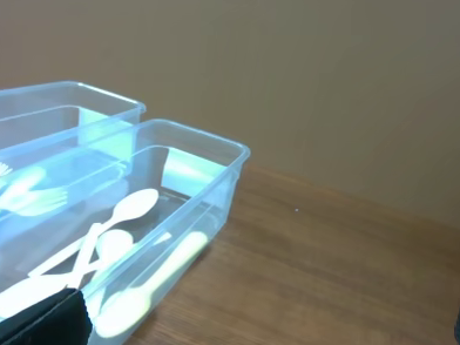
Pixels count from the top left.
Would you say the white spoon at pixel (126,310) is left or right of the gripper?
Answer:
Pretty sure it's left.
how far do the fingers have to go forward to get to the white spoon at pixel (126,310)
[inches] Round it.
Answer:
Close to 5 inches.
